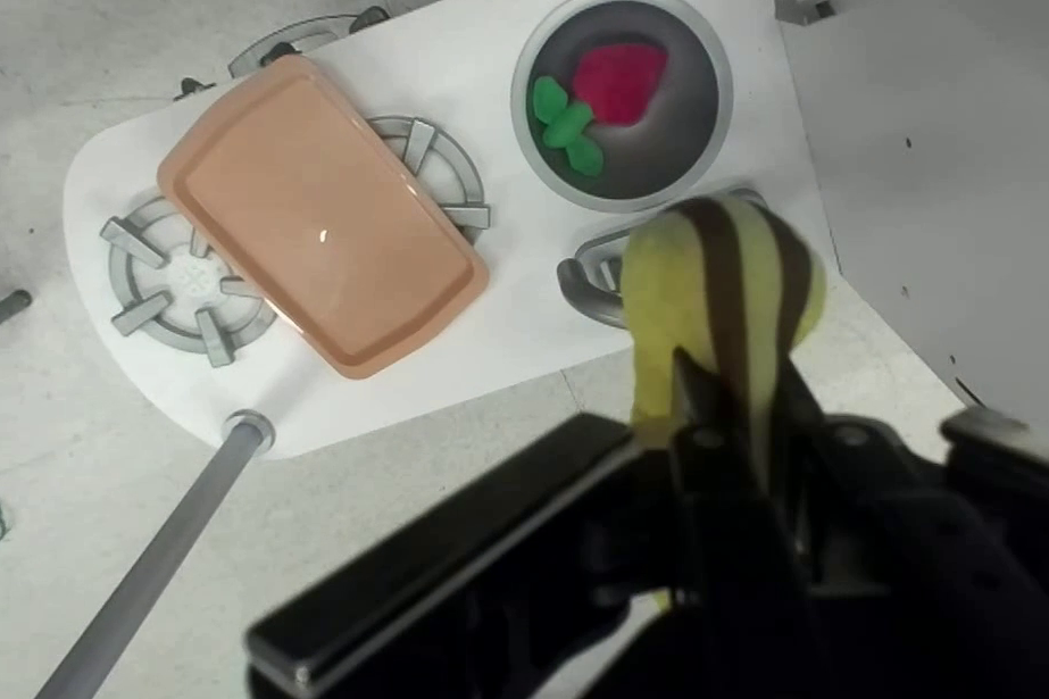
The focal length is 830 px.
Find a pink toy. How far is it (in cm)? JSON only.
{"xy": [622, 80], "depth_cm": 63.3}
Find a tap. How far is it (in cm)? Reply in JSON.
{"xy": [592, 302], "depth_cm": 51.8}
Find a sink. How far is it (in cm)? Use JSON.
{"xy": [679, 149], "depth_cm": 64.5}
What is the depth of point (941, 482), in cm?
12.1
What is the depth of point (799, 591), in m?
0.087
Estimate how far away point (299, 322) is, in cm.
64.7
